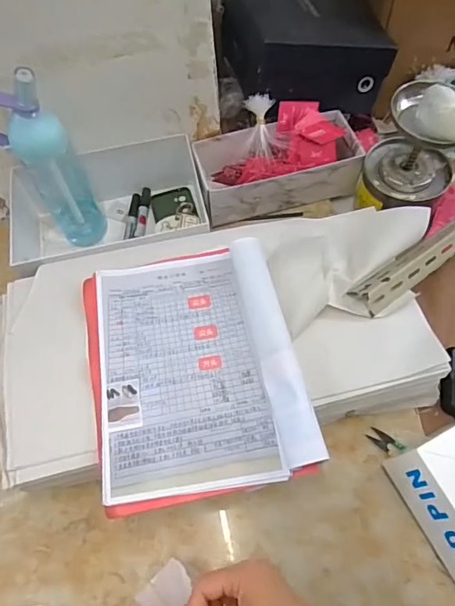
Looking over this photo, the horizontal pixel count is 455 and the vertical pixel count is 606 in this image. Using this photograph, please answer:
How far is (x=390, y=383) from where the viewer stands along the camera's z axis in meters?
0.59

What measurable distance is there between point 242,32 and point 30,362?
661 mm

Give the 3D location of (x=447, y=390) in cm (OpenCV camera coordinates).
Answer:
(32.2, 12.8, 68.6)

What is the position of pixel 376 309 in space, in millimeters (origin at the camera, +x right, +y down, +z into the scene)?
(196, 9, 617)

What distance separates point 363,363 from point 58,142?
52.3cm

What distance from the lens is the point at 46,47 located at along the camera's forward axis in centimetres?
63.1

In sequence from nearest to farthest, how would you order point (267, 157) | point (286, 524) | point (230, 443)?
point (230, 443) < point (286, 524) < point (267, 157)

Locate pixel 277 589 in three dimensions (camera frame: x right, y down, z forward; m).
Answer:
(0.039, 0.225, 0.368)

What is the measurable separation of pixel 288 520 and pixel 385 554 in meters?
0.13

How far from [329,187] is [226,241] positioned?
0.900ft

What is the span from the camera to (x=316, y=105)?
0.84 m

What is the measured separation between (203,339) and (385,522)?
0.34 meters

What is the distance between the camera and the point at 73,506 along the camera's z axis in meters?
0.64

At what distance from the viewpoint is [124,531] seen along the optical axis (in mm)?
619

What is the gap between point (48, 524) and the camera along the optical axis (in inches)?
24.79

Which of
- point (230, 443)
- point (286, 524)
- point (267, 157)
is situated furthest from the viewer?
point (267, 157)

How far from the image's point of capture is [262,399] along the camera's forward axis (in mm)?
569

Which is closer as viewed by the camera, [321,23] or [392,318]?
[392,318]

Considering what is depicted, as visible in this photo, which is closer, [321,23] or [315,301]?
[315,301]

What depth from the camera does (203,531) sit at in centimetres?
61.4

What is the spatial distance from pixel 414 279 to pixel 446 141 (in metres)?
0.20

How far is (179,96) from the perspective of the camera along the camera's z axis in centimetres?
73.9

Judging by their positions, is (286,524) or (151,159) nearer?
(286,524)
